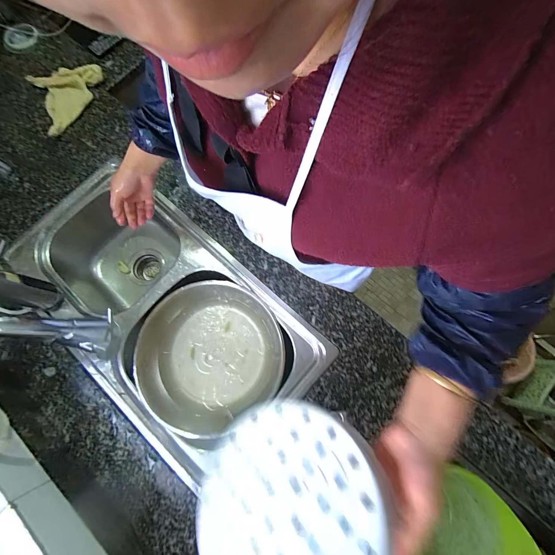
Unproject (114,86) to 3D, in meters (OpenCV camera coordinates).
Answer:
(-0.423, -0.494, 0.735)

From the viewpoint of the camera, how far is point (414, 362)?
13.74 inches

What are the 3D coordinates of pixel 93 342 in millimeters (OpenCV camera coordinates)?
(-330, 116, 508)

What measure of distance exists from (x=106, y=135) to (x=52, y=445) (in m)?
0.68

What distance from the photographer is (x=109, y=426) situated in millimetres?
544

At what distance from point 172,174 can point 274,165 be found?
21.08 inches

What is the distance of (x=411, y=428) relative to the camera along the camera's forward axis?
31.2 cm

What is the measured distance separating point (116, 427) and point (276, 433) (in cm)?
37.3

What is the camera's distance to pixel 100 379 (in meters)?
0.56

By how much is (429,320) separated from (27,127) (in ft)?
3.23

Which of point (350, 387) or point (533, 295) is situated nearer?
point (533, 295)

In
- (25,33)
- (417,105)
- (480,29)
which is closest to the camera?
(480,29)

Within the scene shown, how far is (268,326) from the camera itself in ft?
2.13

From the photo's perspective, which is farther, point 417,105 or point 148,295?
point 148,295

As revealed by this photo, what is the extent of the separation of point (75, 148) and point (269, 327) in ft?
2.08

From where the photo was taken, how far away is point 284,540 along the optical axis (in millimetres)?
288

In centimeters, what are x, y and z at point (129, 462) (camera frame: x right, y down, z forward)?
(-27.6, 34.4, 52.8)

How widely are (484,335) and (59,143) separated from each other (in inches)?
36.57

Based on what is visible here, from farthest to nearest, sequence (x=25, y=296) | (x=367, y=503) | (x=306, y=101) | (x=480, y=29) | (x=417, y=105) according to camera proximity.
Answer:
(x=25, y=296)
(x=367, y=503)
(x=306, y=101)
(x=417, y=105)
(x=480, y=29)

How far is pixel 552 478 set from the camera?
0.49 metres

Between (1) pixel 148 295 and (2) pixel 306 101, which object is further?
(1) pixel 148 295

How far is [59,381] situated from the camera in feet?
1.84

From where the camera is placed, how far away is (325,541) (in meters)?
0.27
